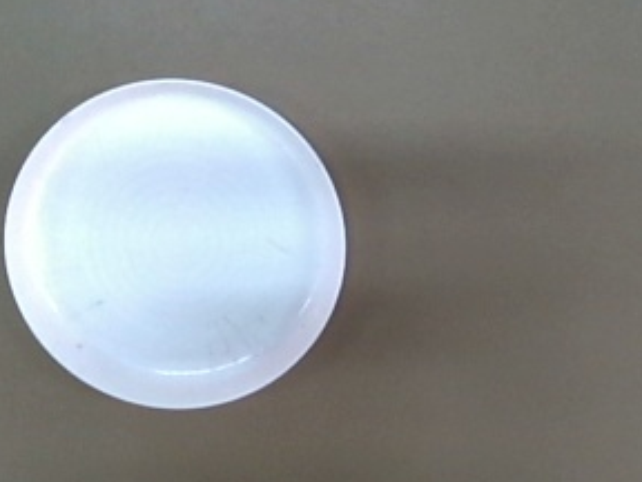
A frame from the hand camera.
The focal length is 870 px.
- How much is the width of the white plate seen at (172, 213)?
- Something like 18.5 cm.
